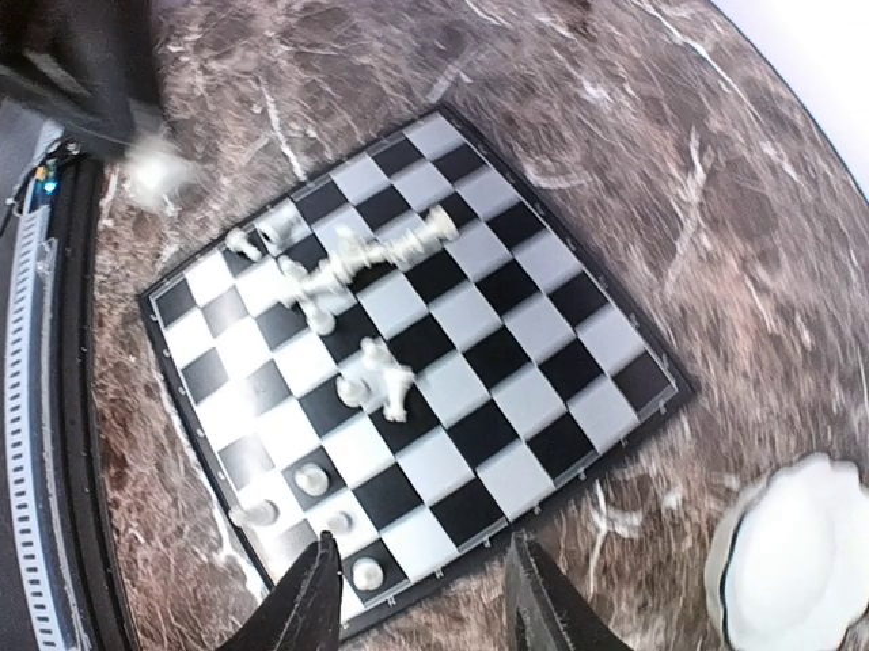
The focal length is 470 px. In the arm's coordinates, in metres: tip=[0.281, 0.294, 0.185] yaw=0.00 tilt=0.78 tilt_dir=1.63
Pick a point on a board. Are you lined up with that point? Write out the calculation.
Board: at (541, 369)
Going straight down, the gripper lands at: (442, 514)
Error right in the image ≈ 0.058 m
Error up in the image ≈ 0.081 m
Image right, in the arm's axes = (cos(yaw), sin(yaw)) = (cos(0.00), sin(0.00)) = (1.000, 0.000)
Image up, in the arm's axes = (-sin(yaw), cos(yaw)) = (0.000, 1.000)
Move = error right · image right + error up · image up = 0.058 · (1.000, 0.000) + 0.081 · (0.000, 1.000) = (0.058, 0.081) m
New position = tip + move = (0.281, 0.294) + (0.058, 0.081) = (0.339, 0.375) m
Distance to move = √(0.058² + 0.081²) = 0.100 m
Lined up (within 0.02 m)? 0.100 ≥ 0.02, so no
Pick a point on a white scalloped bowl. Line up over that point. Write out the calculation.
White scalloped bowl: at (785, 577)
Going straight down, the gripper lands at: (442, 514)
Error right in the image ≈ 0.227 m
Error up in the image ≈ -0.070 m
Image right, in the arm's axes = (cos(yaw), sin(yaw)) = (cos(0.00), sin(0.00)) = (1.000, 0.000)
Image up, in the arm's axes = (-sin(yaw), cos(yaw)) = (0.000, 1.000)
Move = error right · image right + error up · image up = 0.227 · (1.000, 0.000) + (-0.070) · (0.000, 1.000) = (0.227, -0.070) m
New position = tip + move = (0.281, 0.294) + (0.227, -0.070) = (0.508, 0.224) m
Distance to move = √(0.227² + (-0.070)²) = 0.238 m
Lined up to begin with (within 0.02 m)? 0.238 ≥ 0.02, so no
